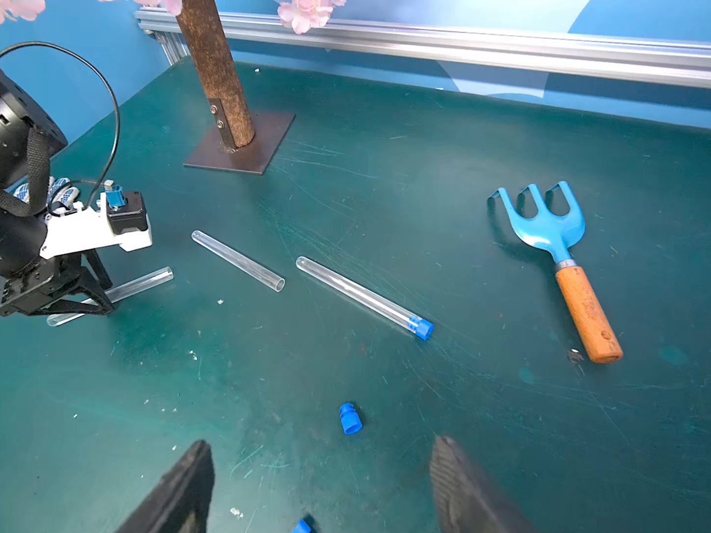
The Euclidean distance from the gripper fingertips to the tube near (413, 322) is 9.6 inches.
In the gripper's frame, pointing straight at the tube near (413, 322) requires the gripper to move down.
